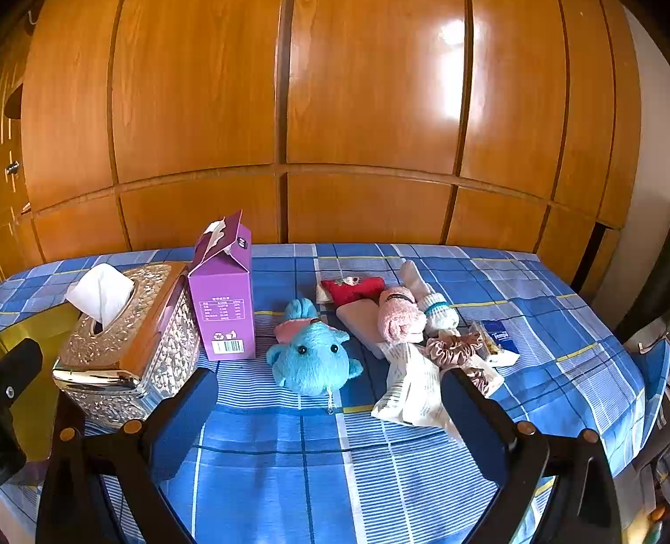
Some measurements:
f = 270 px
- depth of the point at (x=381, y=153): 51.4cm
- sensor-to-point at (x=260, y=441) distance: 20.2cm
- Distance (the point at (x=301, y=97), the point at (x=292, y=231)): 28.3cm
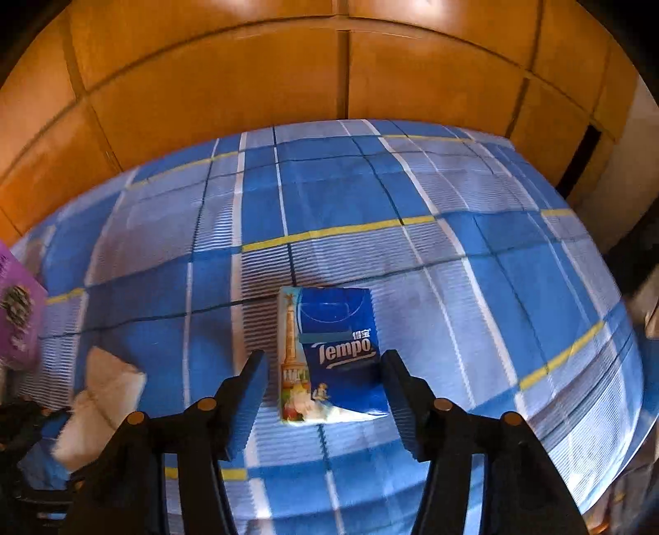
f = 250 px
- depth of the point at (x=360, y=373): 11.6cm
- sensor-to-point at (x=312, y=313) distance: 13.2cm
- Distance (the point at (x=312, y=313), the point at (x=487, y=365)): 12.1cm
